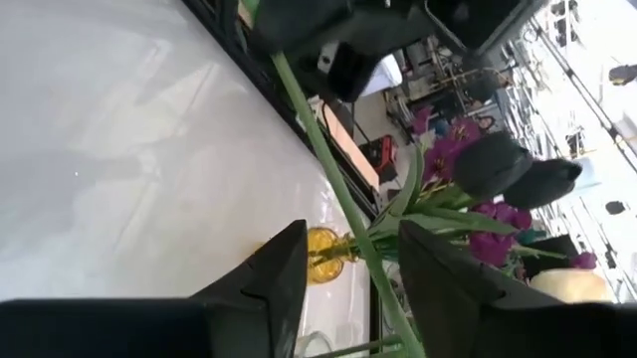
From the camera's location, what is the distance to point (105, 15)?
1.030ft

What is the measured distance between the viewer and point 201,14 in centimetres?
42.5

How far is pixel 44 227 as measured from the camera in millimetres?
225

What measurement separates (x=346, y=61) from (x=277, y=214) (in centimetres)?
29.9

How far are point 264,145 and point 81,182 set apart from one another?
25.6 centimetres

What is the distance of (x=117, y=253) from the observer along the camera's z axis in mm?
264

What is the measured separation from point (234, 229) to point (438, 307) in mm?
338

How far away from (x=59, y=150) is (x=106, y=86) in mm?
81

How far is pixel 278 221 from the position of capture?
461 millimetres

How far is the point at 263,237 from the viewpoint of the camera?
16.65 inches

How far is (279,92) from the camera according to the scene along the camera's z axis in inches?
20.71

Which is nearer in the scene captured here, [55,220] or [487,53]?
[487,53]

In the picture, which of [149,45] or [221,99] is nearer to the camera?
[149,45]

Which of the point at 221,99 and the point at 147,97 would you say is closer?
the point at 147,97

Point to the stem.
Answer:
(342,203)

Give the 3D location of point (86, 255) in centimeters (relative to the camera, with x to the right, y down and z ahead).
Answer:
(-18.2, 5.8, 24.3)

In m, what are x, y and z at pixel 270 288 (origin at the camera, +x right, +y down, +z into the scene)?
(-0.010, 0.021, 0.061)

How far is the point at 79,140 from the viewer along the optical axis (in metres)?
0.262
